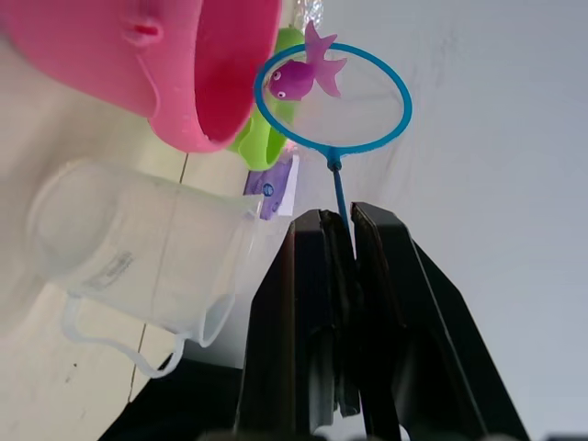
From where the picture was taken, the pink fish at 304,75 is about 17.7 cm away.
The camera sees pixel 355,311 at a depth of 6.6 cm.
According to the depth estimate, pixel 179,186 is 20.5 cm from the camera.
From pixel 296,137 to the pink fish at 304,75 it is 4.7 cm.
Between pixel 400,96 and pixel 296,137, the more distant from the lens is pixel 400,96.
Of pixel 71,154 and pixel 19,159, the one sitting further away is pixel 71,154.
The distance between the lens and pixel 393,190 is 69.3 cm.
